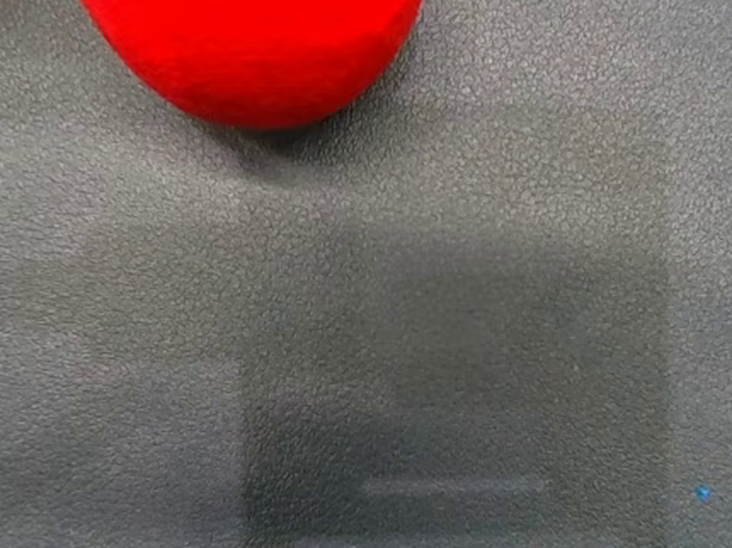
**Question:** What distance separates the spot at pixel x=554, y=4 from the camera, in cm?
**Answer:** 9.7 centimetres from the camera.

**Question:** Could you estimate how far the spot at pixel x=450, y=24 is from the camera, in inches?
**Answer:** Its depth is about 3.8 inches.

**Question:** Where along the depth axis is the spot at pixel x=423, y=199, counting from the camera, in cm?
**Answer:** Roughly 9.6 centimetres.

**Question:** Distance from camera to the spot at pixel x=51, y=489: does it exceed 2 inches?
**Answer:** Yes.

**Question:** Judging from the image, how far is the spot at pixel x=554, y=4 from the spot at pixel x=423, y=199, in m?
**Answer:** Around 0.038 metres.

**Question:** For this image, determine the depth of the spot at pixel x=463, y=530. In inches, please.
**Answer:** 3.7 inches from the camera.

